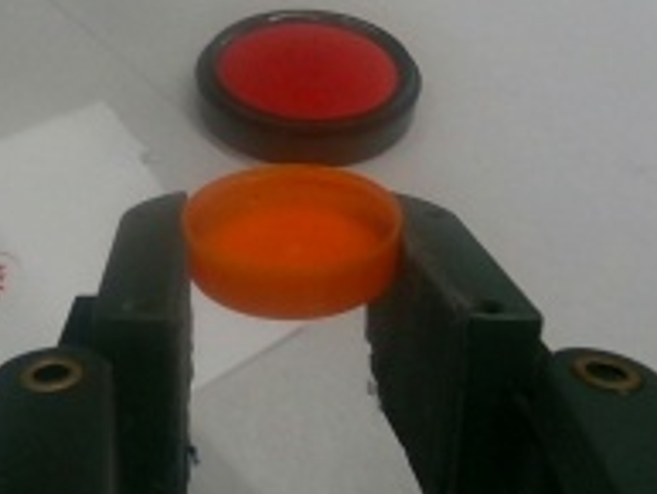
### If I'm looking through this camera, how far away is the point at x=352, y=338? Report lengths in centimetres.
17.4 centimetres

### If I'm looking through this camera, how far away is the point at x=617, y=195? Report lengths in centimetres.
21.8 centimetres

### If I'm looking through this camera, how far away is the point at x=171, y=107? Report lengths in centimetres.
22.8 centimetres

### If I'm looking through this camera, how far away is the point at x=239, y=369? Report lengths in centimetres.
16.5 centimetres

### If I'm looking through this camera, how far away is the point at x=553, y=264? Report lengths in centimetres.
19.7 centimetres

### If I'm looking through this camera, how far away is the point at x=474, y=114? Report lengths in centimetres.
23.9 centimetres

